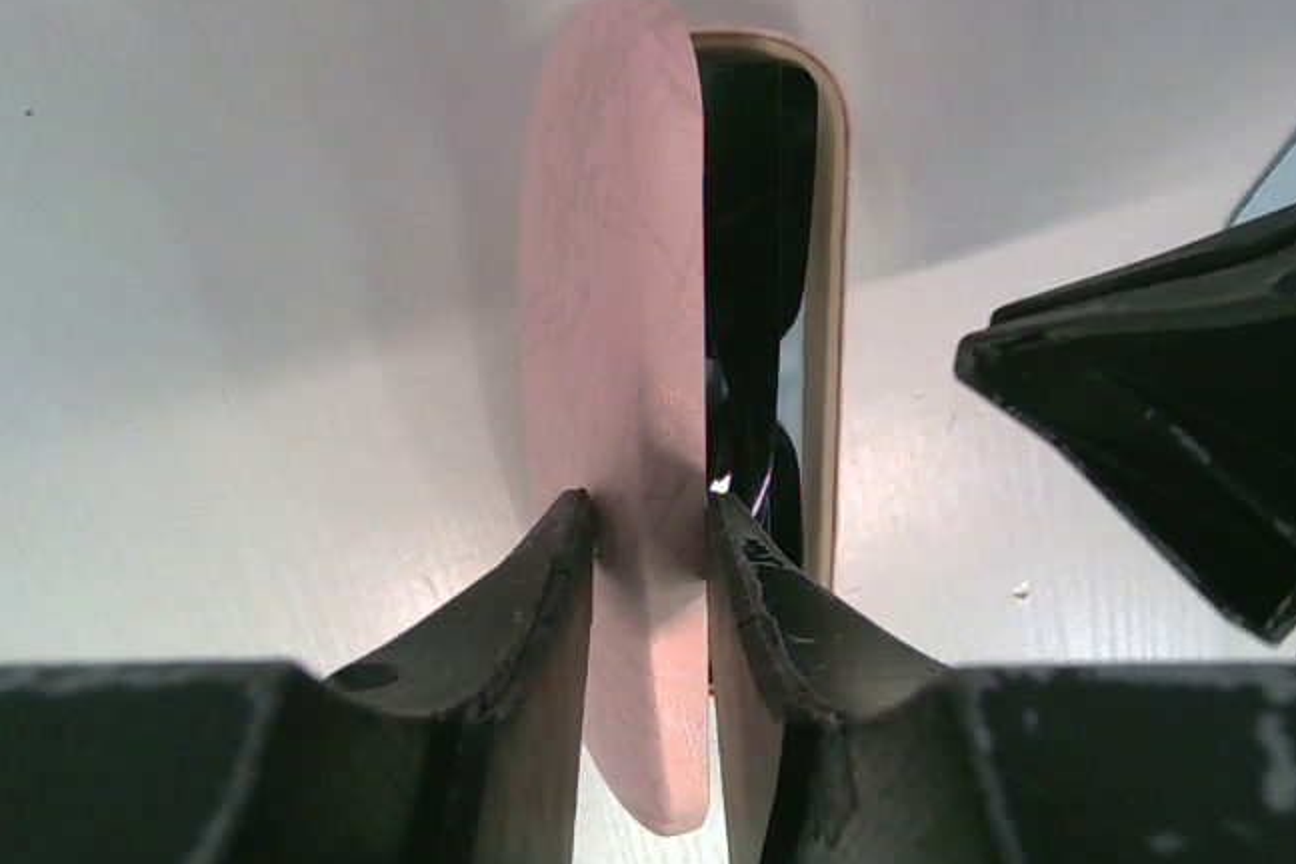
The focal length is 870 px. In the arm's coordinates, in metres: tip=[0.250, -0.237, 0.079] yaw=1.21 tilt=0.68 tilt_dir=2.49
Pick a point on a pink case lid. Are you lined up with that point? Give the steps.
Pink case lid: at (615, 355)
Going straight down, the gripper lands at: (648, 511)
Gap right in the picture ~ -0.007 m
Gap up in the picture ~ 0.028 m
Picture right, in the arm's axes = (cos(yaw), sin(yaw)) = (cos(1.21), sin(1.21)) = (0.353, 0.936)
Picture up, in the arm's axes = (-sin(yaw), cos(yaw)) = (-0.936, 0.353)
Move = gap right * picture right + gap up * picture up = -0.007 * (0.353, 0.936) + 0.028 * (-0.936, 0.353) = (-0.029, 0.003) m
Goal = tip + move = (0.250, -0.237) + (-0.029, 0.003) = (0.221, -0.234) m
Length of the move = sqrt((-0.029)**2 + 0.003**2) = 0.029 m
Lined up (within 0.02 m)? 0.029 >= 0.02, so no
